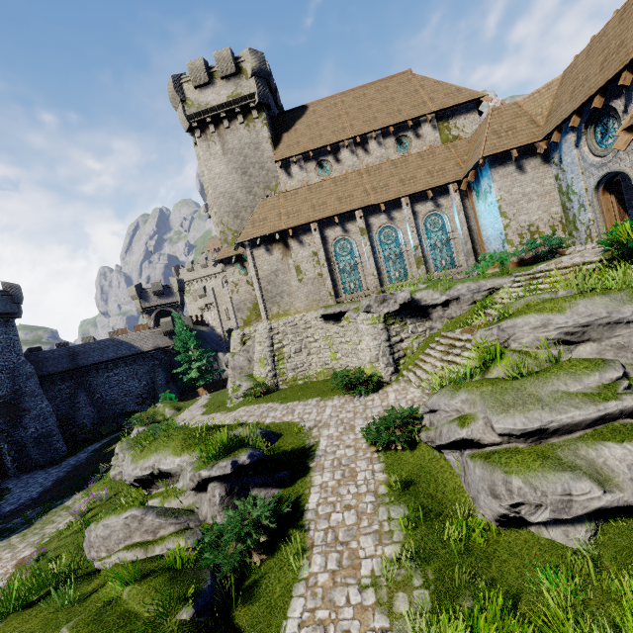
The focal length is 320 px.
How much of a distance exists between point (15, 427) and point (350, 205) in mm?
34743

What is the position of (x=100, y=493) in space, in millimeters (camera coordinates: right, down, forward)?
(-10680, 8725, 15641)

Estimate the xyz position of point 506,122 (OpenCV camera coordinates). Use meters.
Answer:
(10.46, -10.68, 17.39)

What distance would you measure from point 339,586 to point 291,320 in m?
16.4

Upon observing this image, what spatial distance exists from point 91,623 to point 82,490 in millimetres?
18394

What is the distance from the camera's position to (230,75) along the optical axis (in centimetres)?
2388

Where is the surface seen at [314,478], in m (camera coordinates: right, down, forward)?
(-0.07, 4.61, 9.02)

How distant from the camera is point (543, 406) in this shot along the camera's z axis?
5.85 meters

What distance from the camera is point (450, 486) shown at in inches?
300

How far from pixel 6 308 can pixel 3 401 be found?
854cm

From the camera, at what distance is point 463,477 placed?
7.48 m

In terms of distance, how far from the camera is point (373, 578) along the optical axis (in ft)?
18.4

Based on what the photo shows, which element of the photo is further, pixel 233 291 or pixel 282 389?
pixel 233 291

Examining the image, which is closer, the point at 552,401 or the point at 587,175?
the point at 552,401

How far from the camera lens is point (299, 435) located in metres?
11.9

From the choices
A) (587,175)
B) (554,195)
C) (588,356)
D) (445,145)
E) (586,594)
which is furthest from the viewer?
(445,145)

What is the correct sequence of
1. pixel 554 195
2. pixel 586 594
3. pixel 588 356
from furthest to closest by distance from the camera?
1. pixel 554 195
2. pixel 588 356
3. pixel 586 594

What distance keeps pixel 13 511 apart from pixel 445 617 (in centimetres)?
2645

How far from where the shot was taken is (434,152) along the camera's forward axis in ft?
69.9

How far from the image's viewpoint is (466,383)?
7.36 metres

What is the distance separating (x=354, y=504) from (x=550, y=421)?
459cm

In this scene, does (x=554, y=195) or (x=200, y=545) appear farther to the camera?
(x=554, y=195)

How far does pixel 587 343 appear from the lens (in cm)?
738
